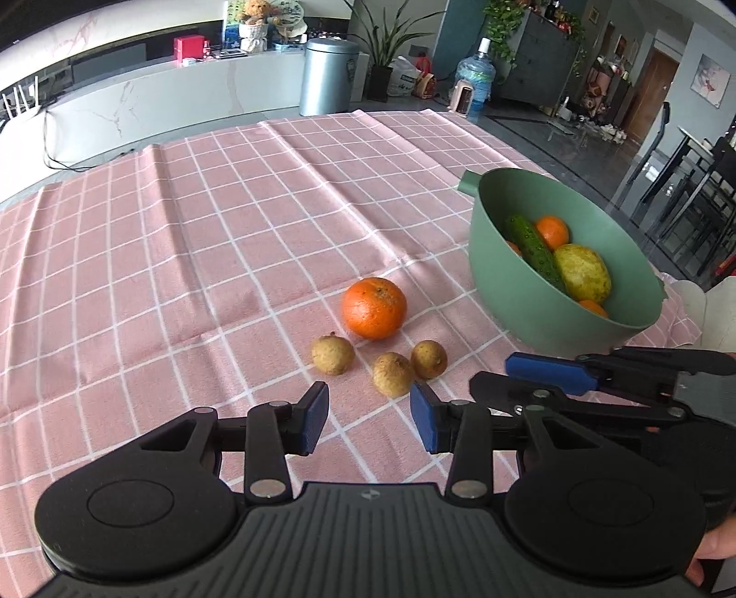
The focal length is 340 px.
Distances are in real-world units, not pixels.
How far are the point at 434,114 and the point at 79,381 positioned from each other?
2.268ft

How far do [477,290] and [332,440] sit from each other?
0.182 metres

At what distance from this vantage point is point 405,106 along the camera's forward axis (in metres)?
1.862

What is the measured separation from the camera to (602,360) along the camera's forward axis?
14.9 cm

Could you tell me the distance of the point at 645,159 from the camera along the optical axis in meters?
2.233

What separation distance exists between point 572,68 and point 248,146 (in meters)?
3.825

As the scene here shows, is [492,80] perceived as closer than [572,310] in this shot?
No

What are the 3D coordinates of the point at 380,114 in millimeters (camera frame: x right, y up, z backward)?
(20, 343, -542)

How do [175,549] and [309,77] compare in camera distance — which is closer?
[175,549]

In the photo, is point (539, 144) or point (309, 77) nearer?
point (309, 77)

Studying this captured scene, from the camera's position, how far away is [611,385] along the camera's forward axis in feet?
0.475

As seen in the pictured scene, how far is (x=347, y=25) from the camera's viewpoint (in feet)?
4.978

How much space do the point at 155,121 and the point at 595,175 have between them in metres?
2.789

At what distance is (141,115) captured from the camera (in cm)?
108.6

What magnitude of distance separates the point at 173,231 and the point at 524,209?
0.347m

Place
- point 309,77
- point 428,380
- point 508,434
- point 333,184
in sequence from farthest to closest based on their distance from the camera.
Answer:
point 309,77 > point 333,184 > point 428,380 > point 508,434

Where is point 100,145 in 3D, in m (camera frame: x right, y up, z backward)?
(-1.185, 0.716, -1.036)

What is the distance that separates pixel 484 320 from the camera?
27.4cm

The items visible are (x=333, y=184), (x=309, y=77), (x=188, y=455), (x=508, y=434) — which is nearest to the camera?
(x=188, y=455)

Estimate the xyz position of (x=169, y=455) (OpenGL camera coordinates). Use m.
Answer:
(-0.046, -0.034, -0.063)

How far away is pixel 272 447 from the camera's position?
76 millimetres

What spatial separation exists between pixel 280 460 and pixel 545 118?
12.598ft

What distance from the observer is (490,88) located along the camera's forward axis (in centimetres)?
204.0
